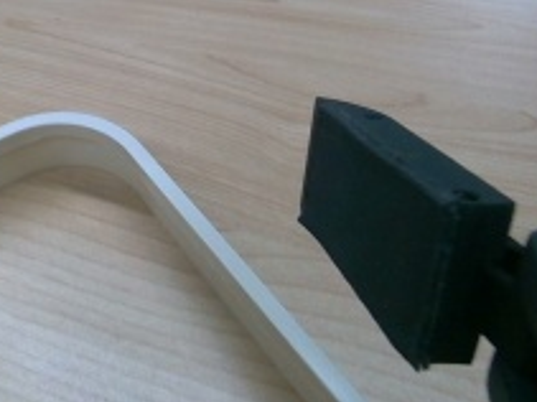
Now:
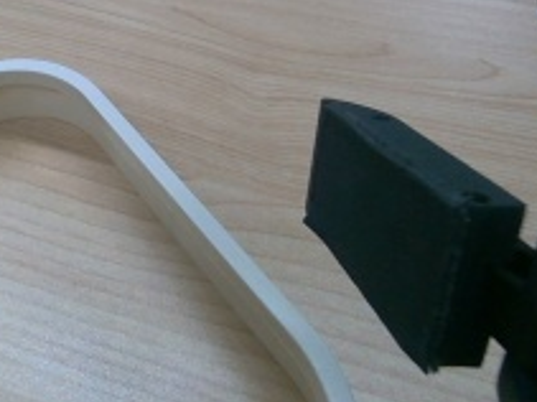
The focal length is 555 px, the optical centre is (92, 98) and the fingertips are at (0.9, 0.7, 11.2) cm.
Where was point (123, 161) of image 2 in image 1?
[159, 208]
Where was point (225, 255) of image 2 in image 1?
[262, 307]
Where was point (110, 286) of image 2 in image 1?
[152, 339]
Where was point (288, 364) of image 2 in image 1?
out of view
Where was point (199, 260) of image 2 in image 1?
[239, 313]
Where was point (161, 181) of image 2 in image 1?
[194, 227]
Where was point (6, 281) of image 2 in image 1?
[50, 332]
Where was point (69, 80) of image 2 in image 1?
[105, 127]
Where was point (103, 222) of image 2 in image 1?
[144, 274]
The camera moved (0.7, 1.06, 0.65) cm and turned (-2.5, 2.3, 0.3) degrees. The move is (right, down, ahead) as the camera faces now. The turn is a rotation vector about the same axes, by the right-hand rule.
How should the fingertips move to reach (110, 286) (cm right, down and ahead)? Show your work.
Match in image 1: (152, 339)
Lens distortion: small
With the camera's turn undone = (152, 339) rotated by (2.5, -2.3, -0.3) degrees = (130, 310)
Parallax in y = 310 − 286 = 24 px
Pixels from centre = 310 − 98 = 212 px
Depth = (focal length × move down − pixels from centre × move ahead) / parallax = (555 × 1.06 − 212 × 0.65) / 24 = (588.3 − 137.8) / 24 = 450.5 / 24 = 18.8 cm
Right of the camera = (x − centre x) × depth / focal length = (110 − 92) × 18.8 / 555 = 0.6 cm
Down from the camera = (y − centre y) × depth / focal length = (286 − 98) × 18.8 / 555 = 6.4 cm
Offset = (right, down, depth) − fingertips = (0.6, 6.4, 18.8) − (0.9, 0.7, 11.2) = (-0.3, 5.7, 7.6) cm
Between the fingers? no
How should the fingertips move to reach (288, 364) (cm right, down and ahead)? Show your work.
Match in image 1: out of view, so can't triangulate
Depth by eye ≈ 15.1 cm
Right of the camera = (x − centre x) × depth / focal length = (288 − 92) × 15.1 / 555 = 5.3 cm
Down from the camera = (y − centre y) × depth / focal length = (364 − 98) × 15.1 / 555 = 7.2 cm
Offset = (right, down, depth) − fingertips = (5.3, 7.2, 15.1) − (0.9, 0.7, 11.2) = (4.4, 6.5, 3.9) cm
Between the fingers? no
